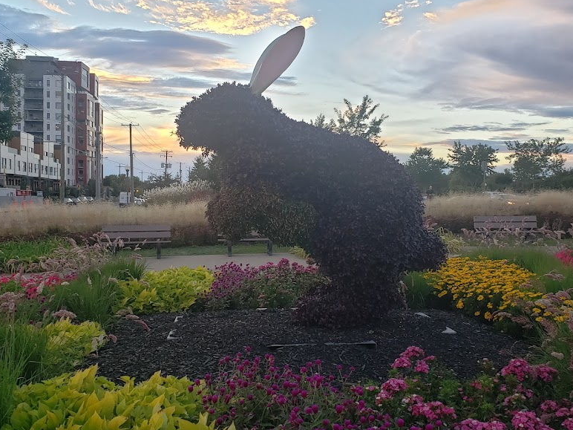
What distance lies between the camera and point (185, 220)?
51.5 ft

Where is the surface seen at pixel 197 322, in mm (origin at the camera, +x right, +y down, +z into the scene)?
(-865, 1051, 5090)

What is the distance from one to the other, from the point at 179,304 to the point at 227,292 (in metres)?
0.58

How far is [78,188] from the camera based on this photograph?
2952 inches

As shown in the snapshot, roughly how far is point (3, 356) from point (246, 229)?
2.24 metres

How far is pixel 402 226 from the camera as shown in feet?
15.7

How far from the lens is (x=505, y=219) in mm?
15112

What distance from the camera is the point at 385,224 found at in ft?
15.4

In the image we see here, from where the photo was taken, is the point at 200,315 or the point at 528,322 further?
the point at 200,315

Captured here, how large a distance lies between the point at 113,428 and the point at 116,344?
2.28m

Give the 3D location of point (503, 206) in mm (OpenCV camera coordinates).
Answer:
(7332, -301, 17502)

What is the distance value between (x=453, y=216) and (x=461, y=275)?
429 inches

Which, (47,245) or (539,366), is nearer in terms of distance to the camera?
(539,366)

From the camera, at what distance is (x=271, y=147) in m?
4.62

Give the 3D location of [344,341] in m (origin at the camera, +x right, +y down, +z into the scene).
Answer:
(0.51, 1.10, 4.51)

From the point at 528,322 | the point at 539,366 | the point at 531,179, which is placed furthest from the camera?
the point at 531,179

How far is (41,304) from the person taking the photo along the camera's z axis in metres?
4.79

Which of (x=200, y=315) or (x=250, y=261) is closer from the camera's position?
(x=200, y=315)

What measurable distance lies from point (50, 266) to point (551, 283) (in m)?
6.00

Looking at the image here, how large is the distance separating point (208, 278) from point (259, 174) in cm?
262

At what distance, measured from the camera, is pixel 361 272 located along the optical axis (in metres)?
4.82

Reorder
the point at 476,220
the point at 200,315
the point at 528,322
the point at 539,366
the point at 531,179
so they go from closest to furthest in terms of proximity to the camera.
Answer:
the point at 539,366 < the point at 528,322 < the point at 200,315 < the point at 476,220 < the point at 531,179

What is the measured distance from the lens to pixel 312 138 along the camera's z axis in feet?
15.8
